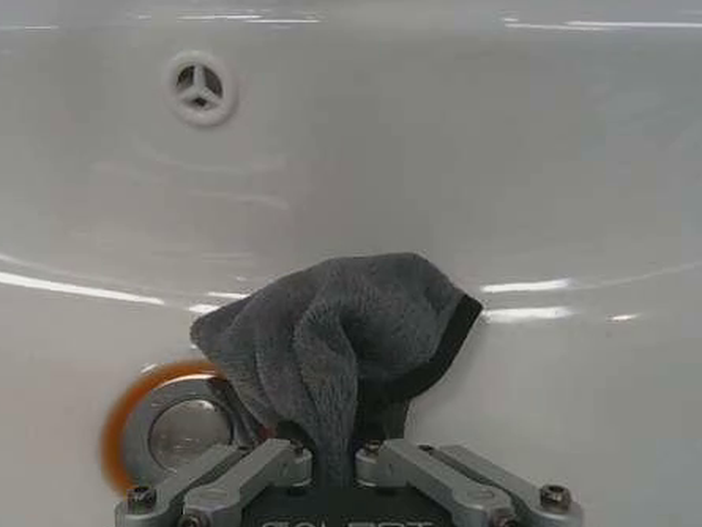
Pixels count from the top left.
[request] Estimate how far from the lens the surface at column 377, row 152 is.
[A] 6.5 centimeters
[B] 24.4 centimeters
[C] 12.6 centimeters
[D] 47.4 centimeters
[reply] [B]
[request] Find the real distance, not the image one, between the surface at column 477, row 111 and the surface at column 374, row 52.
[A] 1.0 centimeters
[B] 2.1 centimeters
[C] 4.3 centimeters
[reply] [C]
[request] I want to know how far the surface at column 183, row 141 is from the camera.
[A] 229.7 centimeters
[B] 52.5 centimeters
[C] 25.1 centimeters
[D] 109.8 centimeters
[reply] [C]
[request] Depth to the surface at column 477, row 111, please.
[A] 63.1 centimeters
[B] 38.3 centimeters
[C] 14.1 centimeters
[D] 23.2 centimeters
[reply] [D]
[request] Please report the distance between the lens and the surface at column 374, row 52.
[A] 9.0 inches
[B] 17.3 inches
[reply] [A]
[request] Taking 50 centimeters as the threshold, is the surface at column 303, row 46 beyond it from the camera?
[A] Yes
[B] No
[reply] [B]
